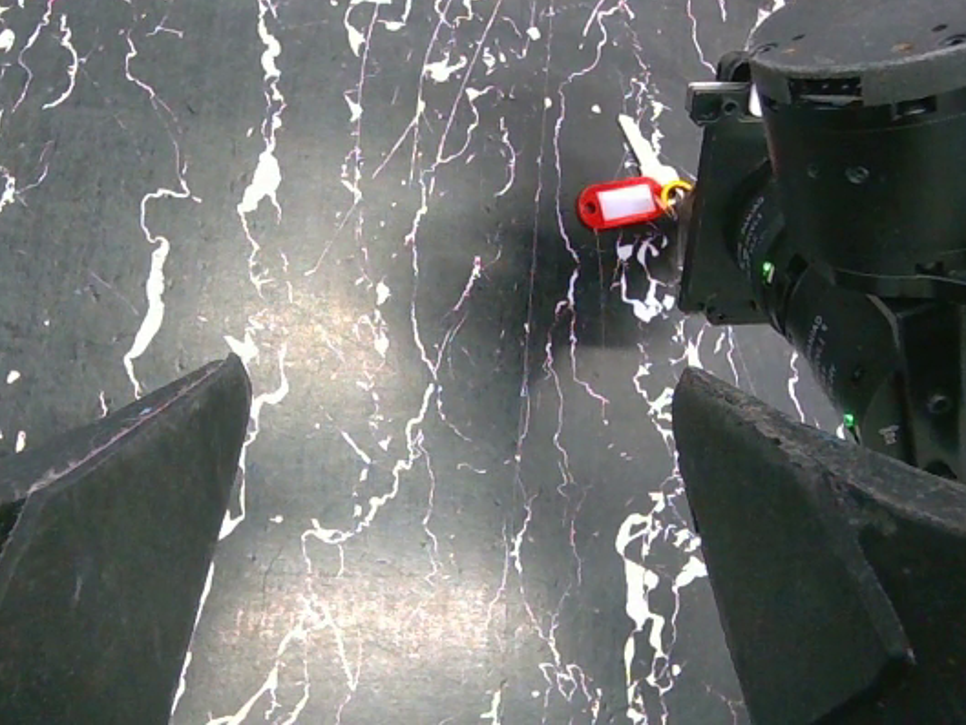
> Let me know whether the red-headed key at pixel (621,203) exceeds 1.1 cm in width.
Yes
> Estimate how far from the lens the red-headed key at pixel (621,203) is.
Approximately 35.4 cm.
